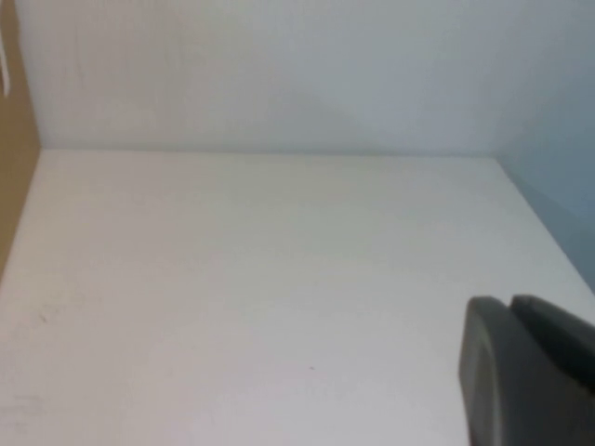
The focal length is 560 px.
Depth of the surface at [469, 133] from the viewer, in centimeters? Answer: In this image, the depth of the surface at [469, 133] is roughly 74.4cm.
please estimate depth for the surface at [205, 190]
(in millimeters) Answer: The distance between the lens and the surface at [205, 190] is 663mm.
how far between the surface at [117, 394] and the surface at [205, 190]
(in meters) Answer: Taking depth into account, the surface at [117, 394] and the surface at [205, 190] are 0.302m apart.
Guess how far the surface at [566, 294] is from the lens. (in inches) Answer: The range from the camera to the surface at [566, 294] is 20.6in.
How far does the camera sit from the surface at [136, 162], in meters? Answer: From where the picture was taken, the surface at [136, 162] is about 0.715m away.
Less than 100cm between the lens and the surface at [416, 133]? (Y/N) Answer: Y
